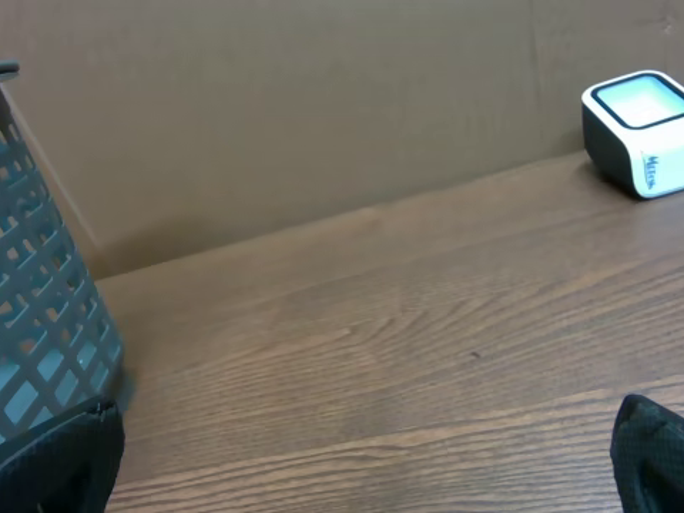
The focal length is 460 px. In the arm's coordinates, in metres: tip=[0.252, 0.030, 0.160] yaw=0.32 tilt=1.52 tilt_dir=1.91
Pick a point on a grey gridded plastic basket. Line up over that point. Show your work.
Grey gridded plastic basket: pixel (12, 344)
Going straight down, the gripper lands: below the image
Offset right in the image: about -0.233 m
Offset up in the image: about 0.150 m
Image right, in the arm's axes = (cos(yaw), sin(yaw)) = (cos(0.32), sin(0.32)) = (0.949, 0.315)
Image up, in the arm's axes = (-sin(yaw), cos(yaw)) = (-0.315, 0.949)
Move = offset right * image right + offset up * image up = -0.233 * (0.949, 0.315) + 0.150 * (-0.315, 0.949) = (-0.268, 0.069) m
New position = tip + move = (0.252, 0.030) + (-0.268, 0.069) = (-0.016, 0.099) m
Length of the move = sqrt((-0.268)^2 + 0.069^2) = 0.277 m
Already lined up (within 0.02 m)? 0.277 >= 0.02, so no
